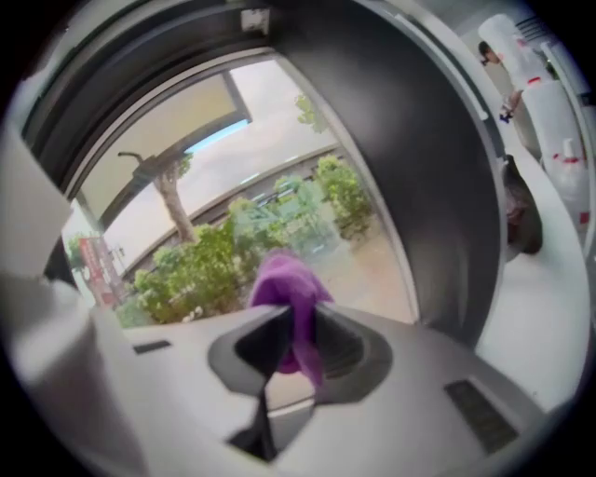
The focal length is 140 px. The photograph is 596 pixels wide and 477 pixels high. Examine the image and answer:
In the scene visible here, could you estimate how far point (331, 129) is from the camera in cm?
13.4

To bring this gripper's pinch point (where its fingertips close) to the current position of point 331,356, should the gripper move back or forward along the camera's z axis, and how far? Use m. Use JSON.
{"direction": "back", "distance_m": 0.027}

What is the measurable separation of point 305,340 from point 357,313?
51 mm

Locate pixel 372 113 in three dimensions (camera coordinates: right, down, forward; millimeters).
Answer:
(66, -113, 96)

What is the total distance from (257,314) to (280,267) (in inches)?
1.60

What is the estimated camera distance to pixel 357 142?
129mm

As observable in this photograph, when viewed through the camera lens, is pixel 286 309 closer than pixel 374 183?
Yes

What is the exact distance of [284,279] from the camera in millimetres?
102

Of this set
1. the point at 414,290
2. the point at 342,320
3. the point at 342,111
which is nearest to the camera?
the point at 342,320

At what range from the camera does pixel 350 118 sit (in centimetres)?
11.7

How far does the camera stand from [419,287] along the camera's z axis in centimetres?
16.8

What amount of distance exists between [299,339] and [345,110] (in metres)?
0.222

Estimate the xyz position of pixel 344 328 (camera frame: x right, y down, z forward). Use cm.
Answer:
(2.4, 5.2, 6.8)

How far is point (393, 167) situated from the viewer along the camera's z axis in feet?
0.381

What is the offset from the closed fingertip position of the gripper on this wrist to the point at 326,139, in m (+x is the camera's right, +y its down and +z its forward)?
(0.037, -0.162, 0.032)

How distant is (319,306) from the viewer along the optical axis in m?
0.096

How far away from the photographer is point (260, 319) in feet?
0.246

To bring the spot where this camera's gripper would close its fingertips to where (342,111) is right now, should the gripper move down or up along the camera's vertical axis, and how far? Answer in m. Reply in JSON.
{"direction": "up", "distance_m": 0.186}

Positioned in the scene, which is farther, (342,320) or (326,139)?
(326,139)

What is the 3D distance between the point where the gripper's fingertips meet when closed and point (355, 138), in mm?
173

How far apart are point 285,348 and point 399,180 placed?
186 millimetres

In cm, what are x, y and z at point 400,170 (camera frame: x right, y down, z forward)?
(9.8, -6.3, 11.2)

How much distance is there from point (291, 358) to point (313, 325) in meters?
0.039

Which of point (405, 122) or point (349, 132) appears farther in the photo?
point (349, 132)

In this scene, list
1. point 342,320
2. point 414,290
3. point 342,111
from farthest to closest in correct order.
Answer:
point 414,290 > point 342,111 > point 342,320

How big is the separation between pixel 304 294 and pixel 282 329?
30 mm

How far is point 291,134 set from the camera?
136 millimetres
